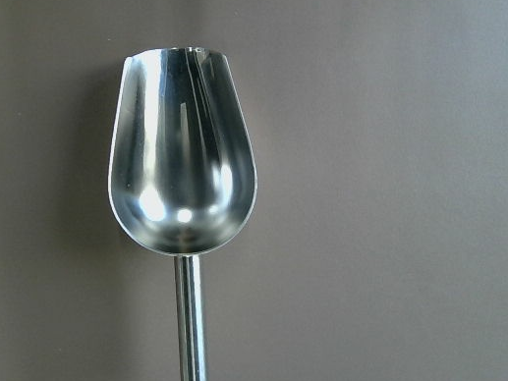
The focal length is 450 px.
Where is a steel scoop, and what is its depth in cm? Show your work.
Location: (178, 81)
Endpoints: (120, 224), (244, 224)
Span in the image = 244 − 120 = 124 px
Actual span ≈ 7.8 cm
Distance from the camera = focal length × actual span ÷ span in the image = 450 × 7.8 ÷ 124 = 28.3 cm
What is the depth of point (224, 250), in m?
0.339
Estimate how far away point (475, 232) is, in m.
0.341
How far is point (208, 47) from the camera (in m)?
0.326
